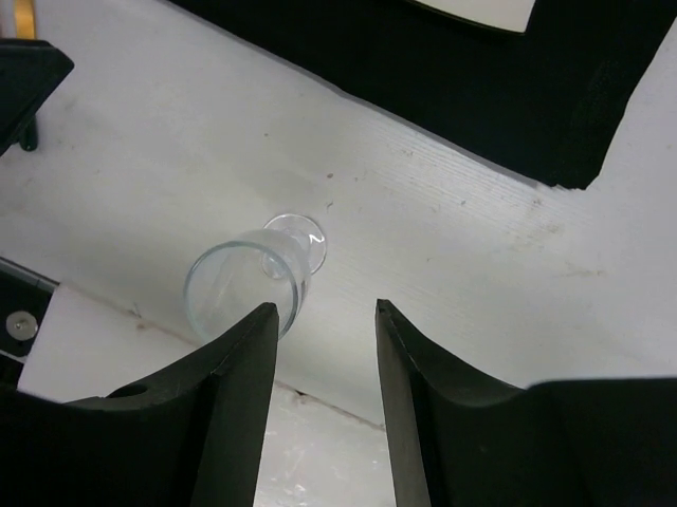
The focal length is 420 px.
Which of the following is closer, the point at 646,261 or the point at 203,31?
the point at 203,31

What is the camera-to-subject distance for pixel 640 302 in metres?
0.417

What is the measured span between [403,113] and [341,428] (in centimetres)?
31.4

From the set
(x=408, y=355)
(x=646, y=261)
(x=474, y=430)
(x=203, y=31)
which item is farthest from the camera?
(x=646, y=261)

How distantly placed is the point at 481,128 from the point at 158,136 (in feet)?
0.981

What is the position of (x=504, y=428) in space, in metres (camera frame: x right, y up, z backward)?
(0.015, -0.015, -0.037)

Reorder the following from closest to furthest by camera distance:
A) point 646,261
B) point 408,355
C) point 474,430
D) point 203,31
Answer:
point 474,430
point 408,355
point 203,31
point 646,261

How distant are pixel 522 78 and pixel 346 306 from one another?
26.7 cm

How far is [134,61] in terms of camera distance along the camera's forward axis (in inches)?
14.87

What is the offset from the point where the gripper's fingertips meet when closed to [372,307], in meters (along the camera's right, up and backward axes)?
(0.037, -0.031, -0.263)

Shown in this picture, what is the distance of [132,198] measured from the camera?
15.55 inches

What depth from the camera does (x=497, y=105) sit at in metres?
0.379

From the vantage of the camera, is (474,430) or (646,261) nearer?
(474,430)

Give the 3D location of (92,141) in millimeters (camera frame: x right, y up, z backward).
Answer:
(-232, 108, -387)

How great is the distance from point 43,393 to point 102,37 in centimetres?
34.7

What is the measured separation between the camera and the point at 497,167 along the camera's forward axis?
1.301 feet

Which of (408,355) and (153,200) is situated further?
(153,200)

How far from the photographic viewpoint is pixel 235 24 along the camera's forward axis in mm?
368

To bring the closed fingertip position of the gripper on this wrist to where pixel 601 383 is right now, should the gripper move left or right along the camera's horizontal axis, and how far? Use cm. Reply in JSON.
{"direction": "right", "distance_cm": 2.6}

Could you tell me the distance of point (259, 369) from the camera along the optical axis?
0.113 metres

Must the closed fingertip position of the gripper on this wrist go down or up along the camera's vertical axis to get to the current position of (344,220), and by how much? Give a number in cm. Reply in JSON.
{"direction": "up", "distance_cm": 5.4}

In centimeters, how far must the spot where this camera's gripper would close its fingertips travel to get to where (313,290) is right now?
26.2

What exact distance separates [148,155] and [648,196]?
1.583ft

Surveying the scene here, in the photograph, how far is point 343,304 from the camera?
0.411 meters

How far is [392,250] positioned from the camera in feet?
1.329

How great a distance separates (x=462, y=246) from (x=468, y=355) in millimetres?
111

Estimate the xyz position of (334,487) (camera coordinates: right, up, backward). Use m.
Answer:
(-0.006, -0.240, -0.430)
